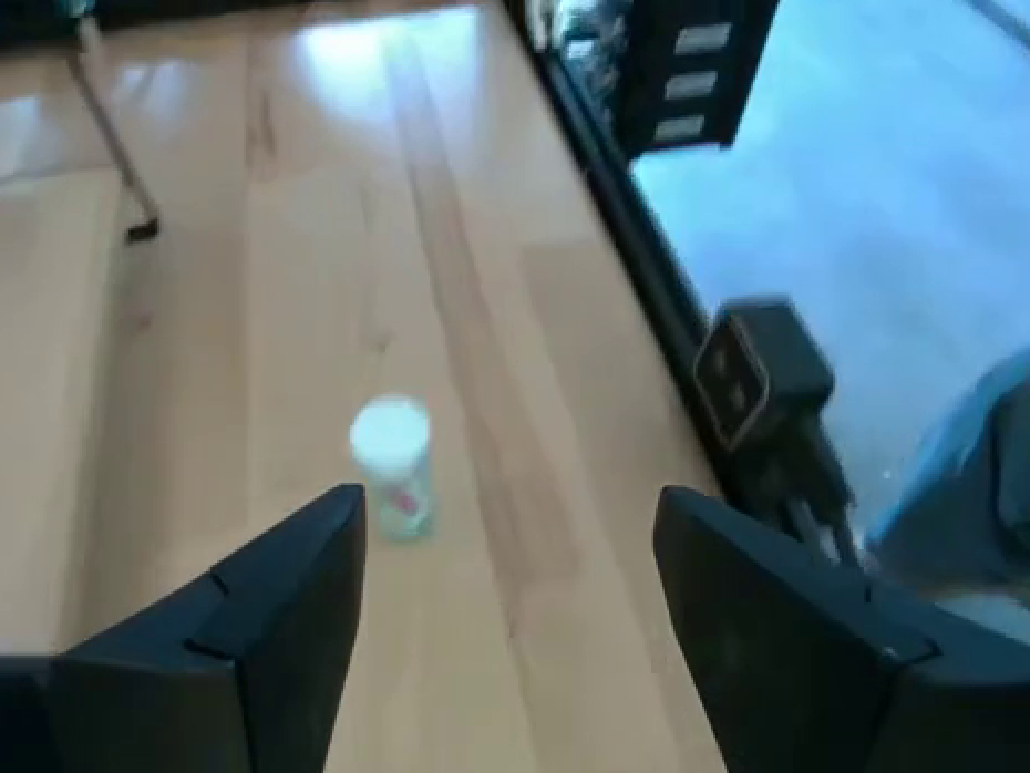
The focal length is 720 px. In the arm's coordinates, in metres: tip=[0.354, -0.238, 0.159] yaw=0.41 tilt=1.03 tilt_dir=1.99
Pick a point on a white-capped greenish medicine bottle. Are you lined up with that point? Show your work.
White-capped greenish medicine bottle: pixel (386, 430)
Where the gripper would land if lowered vertically: (485, 771)
Gap right in the image ~ -0.032 m
Gap up in the image ~ 0.091 m
Image right, in the arm's axes = (cos(yaw), sin(yaw)) = (cos(0.41), sin(0.41)) = (0.917, 0.399)
Image up, in the arm's axes = (-sin(yaw), cos(yaw)) = (-0.399, 0.917)
Move = gap right * image right + gap up * image up = -0.032 * (0.917, 0.399) + 0.091 * (-0.399, 0.917) = (-0.066, 0.071) m
Target = tip + move = (0.354, -0.238) + (-0.066, 0.071) = (0.288, -0.167) m
Length of the move = sqrt((-0.066)**2 + 0.071**2) = 0.097 m
Lined up (within 0.02 m)? 0.097 >= 0.02, so no
